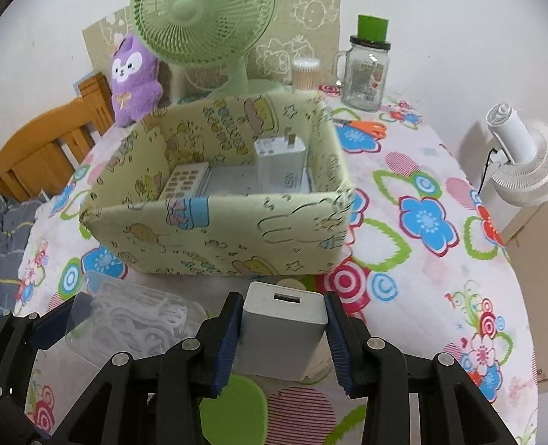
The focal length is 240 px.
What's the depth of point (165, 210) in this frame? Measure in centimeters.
approx. 13.3 centimeters
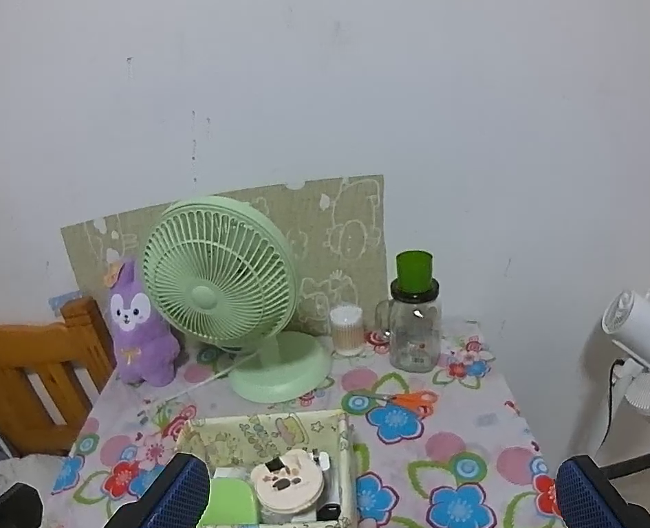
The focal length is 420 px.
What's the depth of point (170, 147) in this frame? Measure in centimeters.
approx. 66.2 centimeters
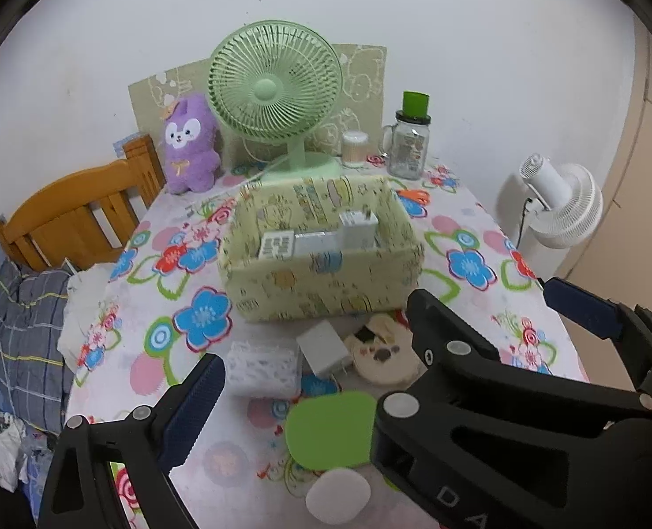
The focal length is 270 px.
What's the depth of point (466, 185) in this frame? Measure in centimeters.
approx. 74.4 centimeters
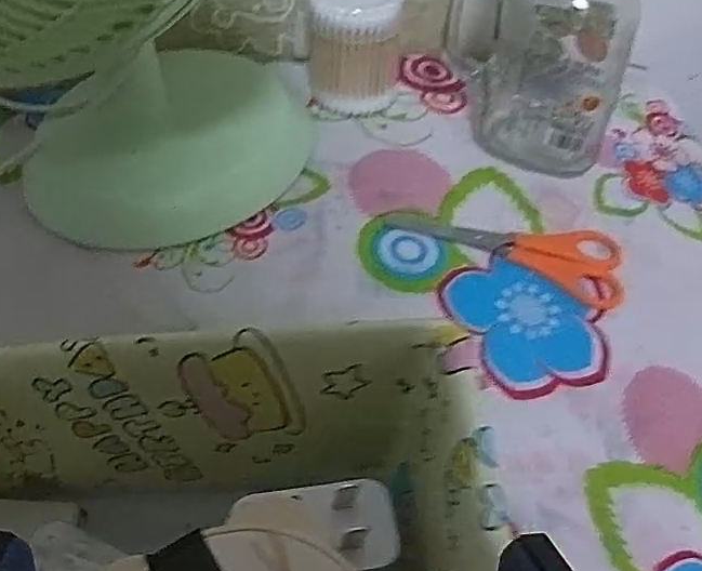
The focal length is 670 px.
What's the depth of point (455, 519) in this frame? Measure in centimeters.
approx. 16.6 centimeters
